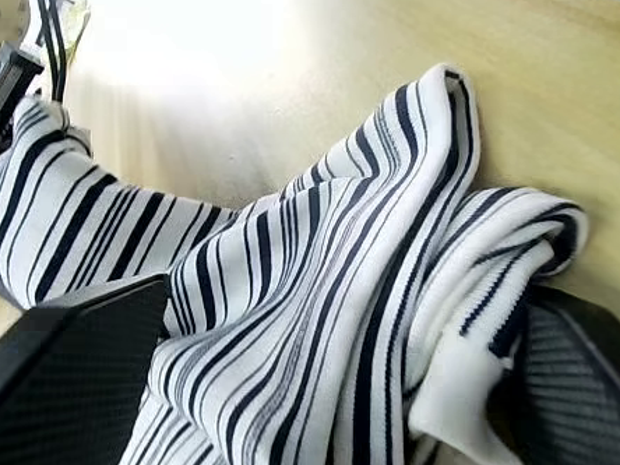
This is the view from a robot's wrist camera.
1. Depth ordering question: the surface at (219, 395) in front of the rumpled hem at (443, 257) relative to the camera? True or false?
False
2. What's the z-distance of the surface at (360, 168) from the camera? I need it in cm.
I'd say 12.3 cm.
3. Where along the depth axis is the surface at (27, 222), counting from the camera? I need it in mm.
Roughly 162 mm from the viewpoint.
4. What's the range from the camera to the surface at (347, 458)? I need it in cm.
It's roughly 7.9 cm from the lens.
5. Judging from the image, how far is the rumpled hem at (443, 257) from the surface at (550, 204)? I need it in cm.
That's roughly 2.2 cm.
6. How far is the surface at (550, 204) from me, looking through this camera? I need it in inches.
Estimated at 3.0 in.
